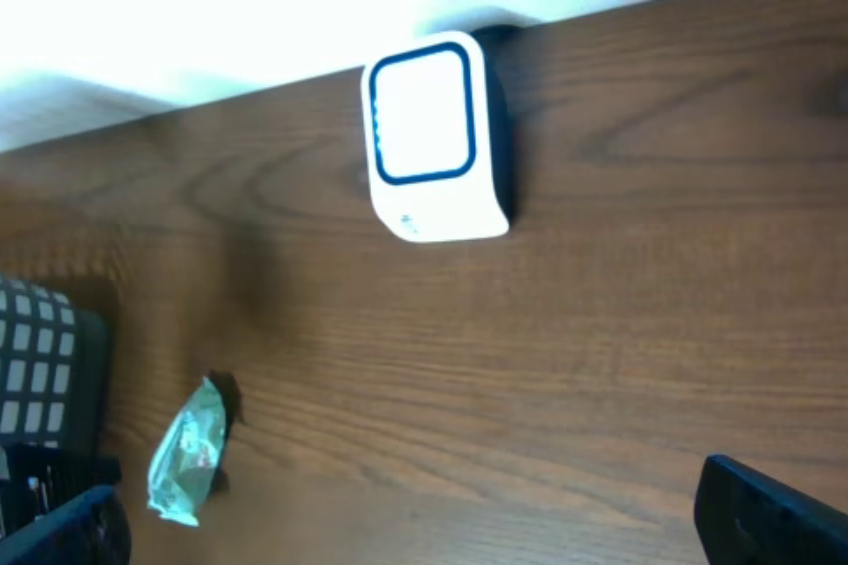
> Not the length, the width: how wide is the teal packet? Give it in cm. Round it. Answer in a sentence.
The teal packet is approximately 5 centimeters in width.
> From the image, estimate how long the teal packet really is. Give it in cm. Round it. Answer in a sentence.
The length of the teal packet is about 11 centimeters.
